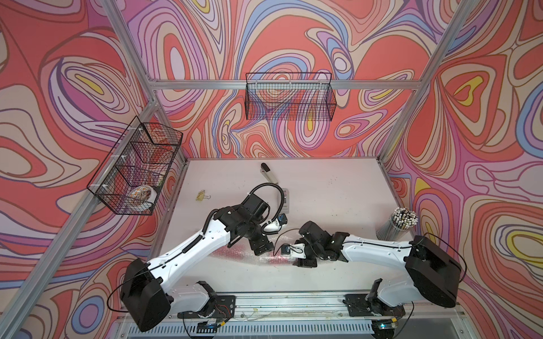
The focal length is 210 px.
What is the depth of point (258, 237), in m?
0.666
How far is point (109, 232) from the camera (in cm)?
71.5
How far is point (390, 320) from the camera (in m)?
0.725
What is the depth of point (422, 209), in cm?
93.1
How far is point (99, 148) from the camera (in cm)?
66.9
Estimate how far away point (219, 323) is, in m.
0.713
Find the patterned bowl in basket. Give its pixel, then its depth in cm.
(143, 197), 73.3 cm
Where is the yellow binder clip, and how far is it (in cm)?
(200, 197), 103.5 cm
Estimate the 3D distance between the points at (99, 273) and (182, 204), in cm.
45.8
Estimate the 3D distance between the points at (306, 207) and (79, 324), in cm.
88.1
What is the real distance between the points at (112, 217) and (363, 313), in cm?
94.5
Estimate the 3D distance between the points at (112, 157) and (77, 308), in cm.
45.7
